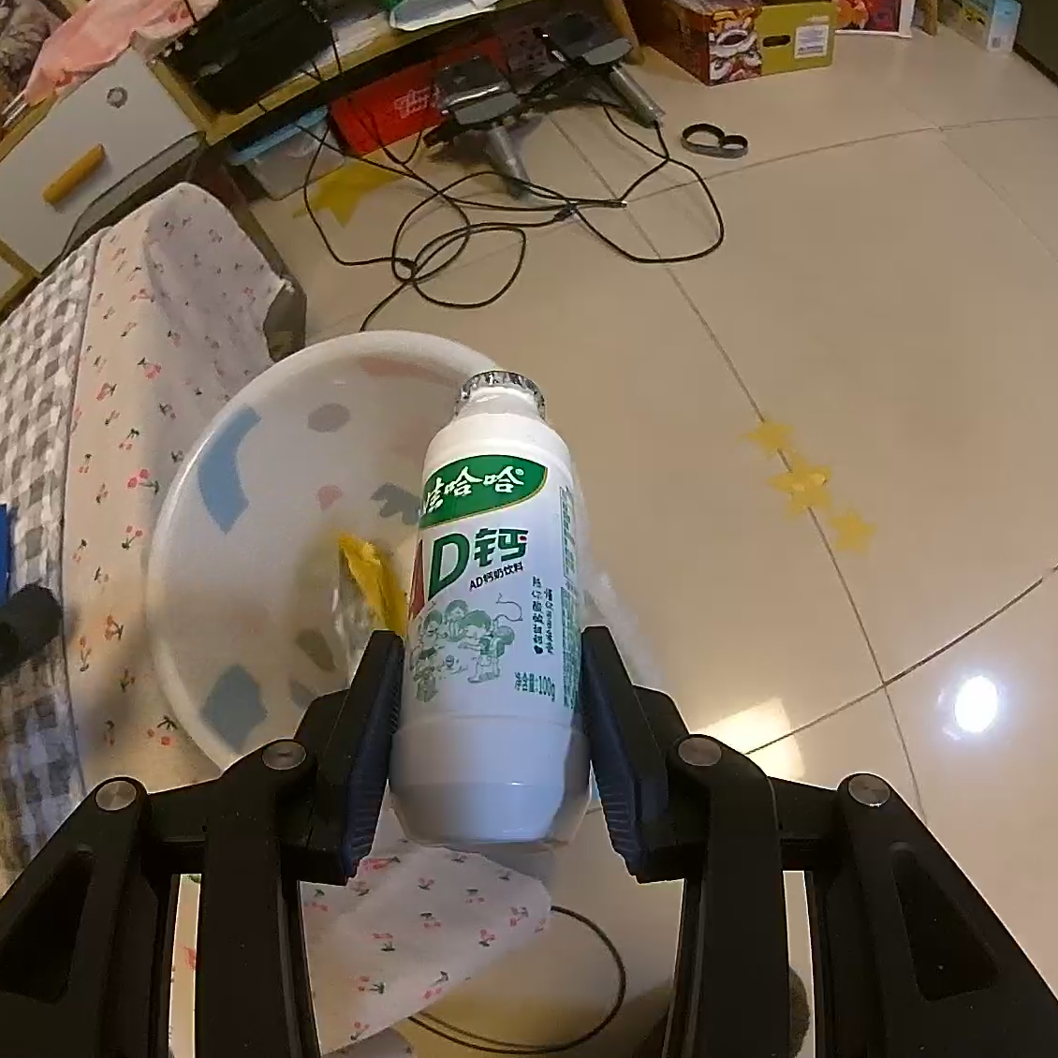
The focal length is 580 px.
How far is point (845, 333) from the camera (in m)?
0.491
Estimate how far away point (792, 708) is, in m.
0.398
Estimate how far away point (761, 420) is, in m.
0.488
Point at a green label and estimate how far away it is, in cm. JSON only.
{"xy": [475, 485], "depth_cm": 12.2}
